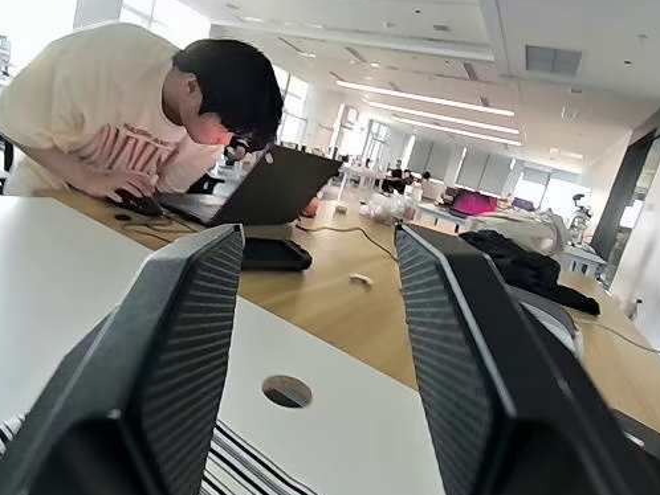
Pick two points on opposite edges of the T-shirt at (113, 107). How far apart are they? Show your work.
Actual span ~ 32.6 cm
Endpoints: (94, 166), (140, 26)
Span in the image = sqrt((140 - 94)**2 + (166 - 26)**2) = 147 px
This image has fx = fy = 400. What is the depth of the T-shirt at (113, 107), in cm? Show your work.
Distance from the camera = focal length * actual span / span in the image = 400 * 32.6 / 147 = 88.7 cm
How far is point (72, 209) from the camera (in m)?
0.760
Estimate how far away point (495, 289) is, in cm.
6.6
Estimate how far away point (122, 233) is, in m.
0.713
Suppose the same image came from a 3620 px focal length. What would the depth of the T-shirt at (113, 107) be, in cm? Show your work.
Distance from the camera = focal length * actual span / span in the image = 3620 * 32.6 / 147 = 802.8 cm
